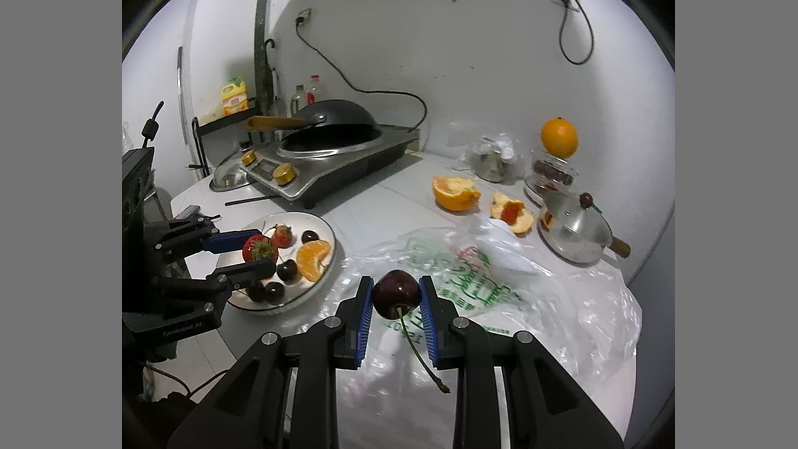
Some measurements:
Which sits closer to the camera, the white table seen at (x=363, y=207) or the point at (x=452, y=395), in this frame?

Closer: the point at (x=452, y=395)

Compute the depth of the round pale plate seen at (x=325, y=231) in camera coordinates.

About 29.1 cm.

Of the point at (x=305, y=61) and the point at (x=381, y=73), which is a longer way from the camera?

The farther one is the point at (x=305, y=61).

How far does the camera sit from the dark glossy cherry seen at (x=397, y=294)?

About 10.4 cm.

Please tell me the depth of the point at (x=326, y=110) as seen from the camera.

The point at (x=326, y=110) sits about 48.2 cm away.

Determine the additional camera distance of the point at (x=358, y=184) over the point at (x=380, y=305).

That's about 36.4 cm.

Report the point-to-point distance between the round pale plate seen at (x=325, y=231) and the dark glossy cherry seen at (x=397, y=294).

21.4 cm or so.

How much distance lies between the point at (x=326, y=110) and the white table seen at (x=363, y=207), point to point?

My estimate is 30.9 cm.

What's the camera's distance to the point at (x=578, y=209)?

It's about 27.2 cm away.

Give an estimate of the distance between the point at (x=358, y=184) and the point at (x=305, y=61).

Close to 74.3 cm.

